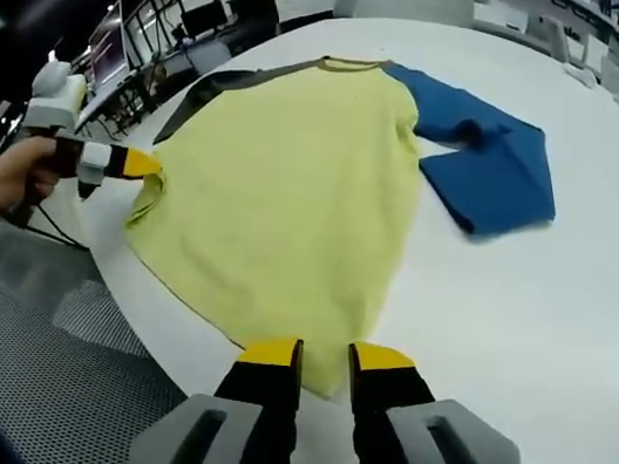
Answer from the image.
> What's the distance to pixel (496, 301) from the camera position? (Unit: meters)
0.115 m.
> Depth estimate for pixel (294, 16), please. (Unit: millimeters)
1137 mm.
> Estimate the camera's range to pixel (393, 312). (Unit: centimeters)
13.1 cm.
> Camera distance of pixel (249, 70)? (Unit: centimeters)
41.3 cm.
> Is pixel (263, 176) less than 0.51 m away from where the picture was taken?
Yes.
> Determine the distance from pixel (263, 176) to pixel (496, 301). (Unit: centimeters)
21.1 cm.
